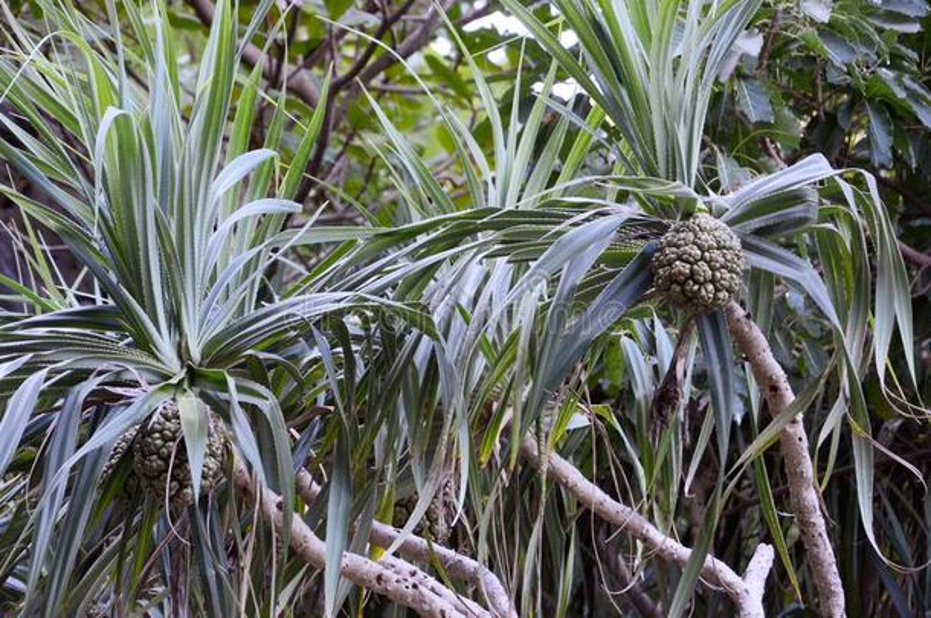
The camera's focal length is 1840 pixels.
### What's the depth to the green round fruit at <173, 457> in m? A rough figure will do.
Approximately 3.5 m

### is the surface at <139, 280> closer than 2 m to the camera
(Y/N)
N

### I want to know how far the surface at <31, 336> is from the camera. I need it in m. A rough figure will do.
Approximately 3.5 m

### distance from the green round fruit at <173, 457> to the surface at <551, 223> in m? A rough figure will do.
Approximately 0.9 m

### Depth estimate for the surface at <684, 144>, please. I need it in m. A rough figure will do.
Approximately 3.6 m

